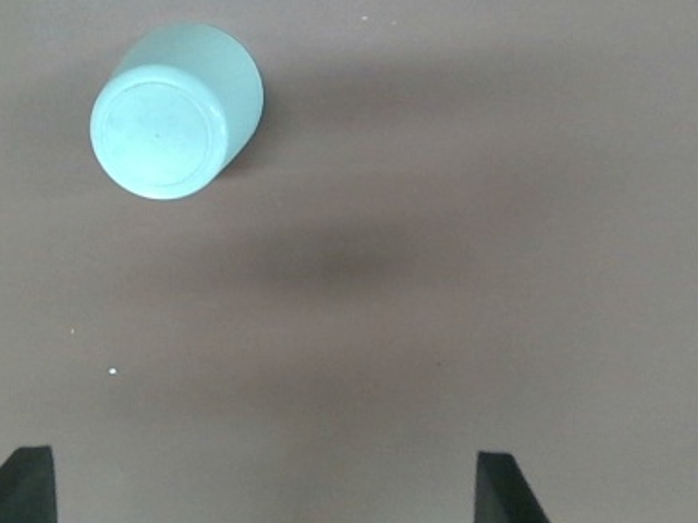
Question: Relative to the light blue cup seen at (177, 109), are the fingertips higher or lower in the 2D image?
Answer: Lower

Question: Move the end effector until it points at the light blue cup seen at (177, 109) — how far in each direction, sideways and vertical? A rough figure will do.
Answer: 45mm to the left; 85mm up

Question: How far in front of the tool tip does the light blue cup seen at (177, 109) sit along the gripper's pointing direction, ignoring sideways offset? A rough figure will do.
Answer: Roughly 133mm

